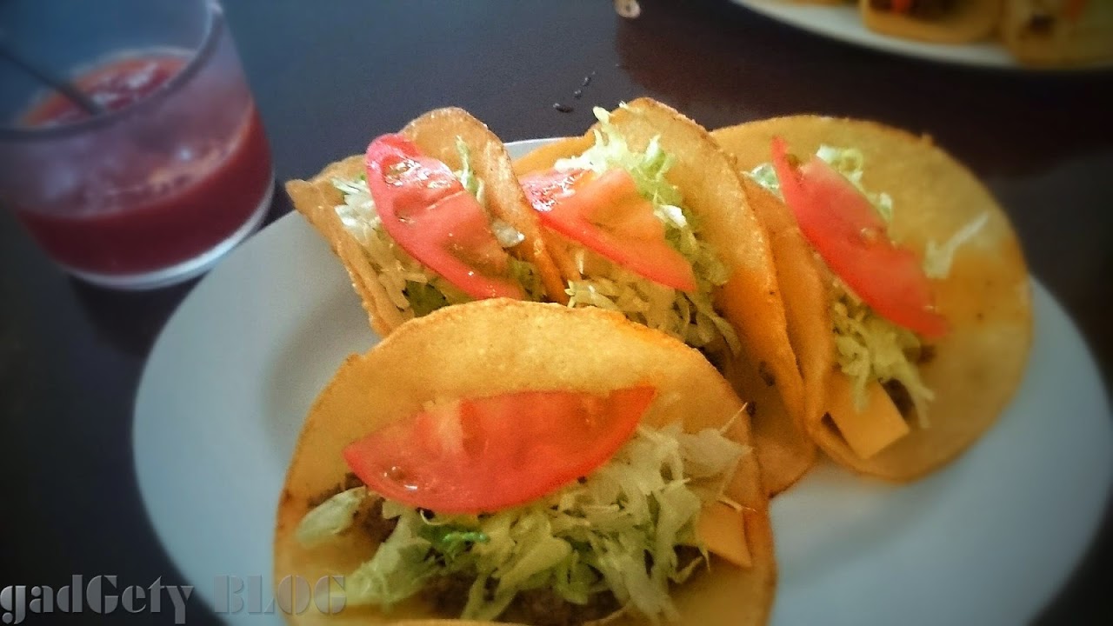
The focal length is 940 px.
- gripper aperture needed for the fried taco shell at (519, 365)? I need it in meters.
= 0.119
- Edge to edge, how wide is the tomato slice at (496, 447)? I need it in meters.
= 0.029
- Before I do anything, I need to know how wide the red drink at (150, 185) is. I need it in meters.
= 0.080
- What's the physical length of the tomato slice at (496, 447)? I need it in meters.
= 0.077
